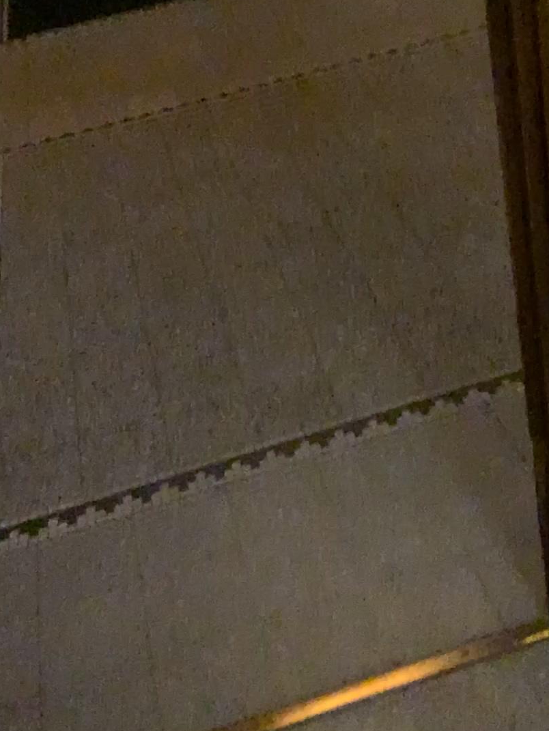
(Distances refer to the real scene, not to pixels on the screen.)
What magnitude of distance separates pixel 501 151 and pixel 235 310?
1591mm

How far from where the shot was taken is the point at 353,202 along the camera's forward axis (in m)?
3.29

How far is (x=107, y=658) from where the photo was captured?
2012 mm

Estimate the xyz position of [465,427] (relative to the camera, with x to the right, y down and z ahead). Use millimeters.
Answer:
(412, 135, 2329)

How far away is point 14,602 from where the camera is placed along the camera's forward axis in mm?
2186

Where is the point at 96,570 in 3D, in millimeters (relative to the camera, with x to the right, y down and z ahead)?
(-350, 406, 2206)

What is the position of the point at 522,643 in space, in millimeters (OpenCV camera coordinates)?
(416, 465, 1830)

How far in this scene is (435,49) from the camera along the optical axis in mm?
4223

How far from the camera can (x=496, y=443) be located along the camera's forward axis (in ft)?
7.43

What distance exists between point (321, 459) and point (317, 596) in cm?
40

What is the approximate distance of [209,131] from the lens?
4028 millimetres

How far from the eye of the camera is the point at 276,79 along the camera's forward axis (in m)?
4.32

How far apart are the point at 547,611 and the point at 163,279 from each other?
1.63 m

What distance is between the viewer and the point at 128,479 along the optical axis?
7.93 feet

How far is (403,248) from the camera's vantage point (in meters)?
3.00

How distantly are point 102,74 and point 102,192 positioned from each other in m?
1.33
